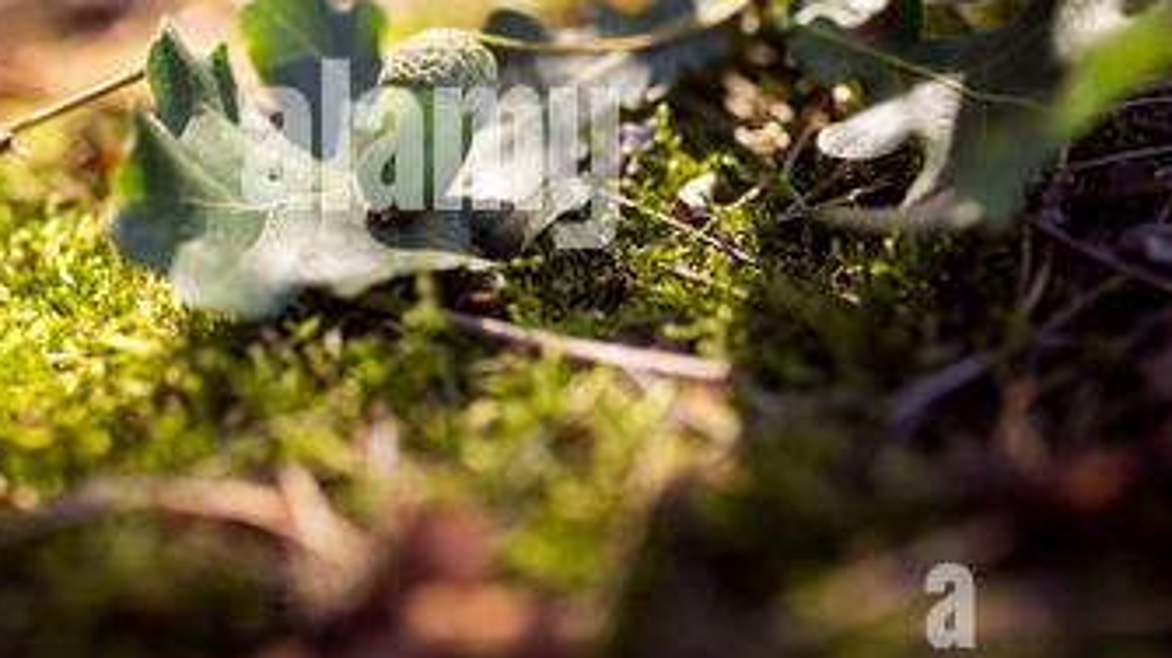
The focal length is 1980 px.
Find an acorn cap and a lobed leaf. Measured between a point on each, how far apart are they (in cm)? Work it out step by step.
Acorn cap: pixel (442, 61), depth: about 26.4 cm
Lobed leaf: pixel (253, 204), depth: about 25.1 cm
Difference across the image: about 3.1 cm
Depth difference = 26.4 - 25.1 = 1.3 cm
Straight-line distance = sqrt(difference across the image^2 + depth difference^2) = sqrt(3.1^2 + 1.3^2) = 3.4 cm
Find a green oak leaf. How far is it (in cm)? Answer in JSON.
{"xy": [1009, 71], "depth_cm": 25.0}
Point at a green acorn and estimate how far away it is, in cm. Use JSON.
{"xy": [421, 117], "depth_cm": 26.1}
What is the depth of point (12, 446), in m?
0.240
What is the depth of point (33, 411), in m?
0.246
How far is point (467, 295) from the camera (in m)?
0.258
